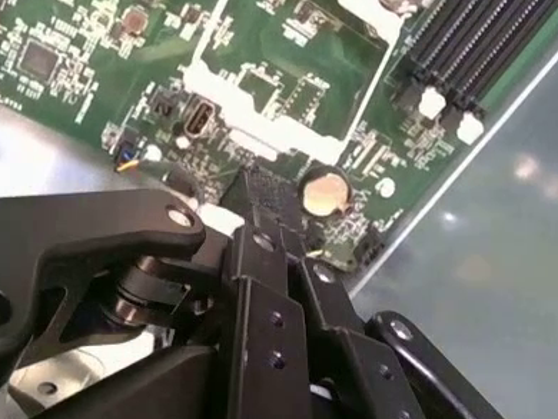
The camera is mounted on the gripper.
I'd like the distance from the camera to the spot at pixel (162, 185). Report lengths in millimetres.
Close to 248 millimetres.
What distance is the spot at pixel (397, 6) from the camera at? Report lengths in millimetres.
I'd say 205 millimetres.
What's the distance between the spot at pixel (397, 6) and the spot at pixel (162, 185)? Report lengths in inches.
Roughly 4.7 inches.
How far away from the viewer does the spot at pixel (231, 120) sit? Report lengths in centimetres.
Close to 18.4 centimetres.
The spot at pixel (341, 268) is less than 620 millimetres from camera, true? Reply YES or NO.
YES.
